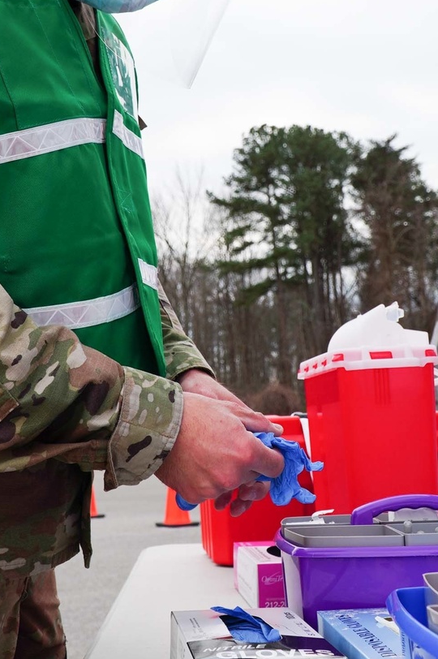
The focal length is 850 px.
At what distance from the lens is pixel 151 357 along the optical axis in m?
1.43

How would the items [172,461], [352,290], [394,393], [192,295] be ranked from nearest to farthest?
1. [172,461]
2. [394,393]
3. [192,295]
4. [352,290]

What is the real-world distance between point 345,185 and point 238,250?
4857 millimetres

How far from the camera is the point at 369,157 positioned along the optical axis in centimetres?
2911

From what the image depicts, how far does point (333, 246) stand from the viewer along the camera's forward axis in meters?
28.0

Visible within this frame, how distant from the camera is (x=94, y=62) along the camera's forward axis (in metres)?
1.43

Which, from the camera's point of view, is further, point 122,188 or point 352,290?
point 352,290

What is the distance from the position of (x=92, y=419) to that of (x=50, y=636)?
63cm

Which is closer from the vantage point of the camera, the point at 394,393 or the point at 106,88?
the point at 106,88

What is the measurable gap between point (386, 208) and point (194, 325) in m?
8.88

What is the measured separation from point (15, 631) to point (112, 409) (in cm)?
43

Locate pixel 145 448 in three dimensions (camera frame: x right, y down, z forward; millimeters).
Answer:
(-95, 152, 1131)

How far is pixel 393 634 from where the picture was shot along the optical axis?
109 centimetres

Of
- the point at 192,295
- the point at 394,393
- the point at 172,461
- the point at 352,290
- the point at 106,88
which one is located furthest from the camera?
the point at 352,290

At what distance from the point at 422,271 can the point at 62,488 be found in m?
26.6

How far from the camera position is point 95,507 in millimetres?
8786

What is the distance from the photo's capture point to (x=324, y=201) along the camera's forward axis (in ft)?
92.3

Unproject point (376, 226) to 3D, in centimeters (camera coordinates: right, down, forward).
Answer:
(526, -345, 2812)

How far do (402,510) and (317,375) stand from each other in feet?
2.24

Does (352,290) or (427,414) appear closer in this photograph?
(427,414)

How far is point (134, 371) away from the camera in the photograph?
3.84 ft

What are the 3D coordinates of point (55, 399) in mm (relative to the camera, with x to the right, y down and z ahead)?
(-202, 85, 1070)

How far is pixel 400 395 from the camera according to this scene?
199 cm
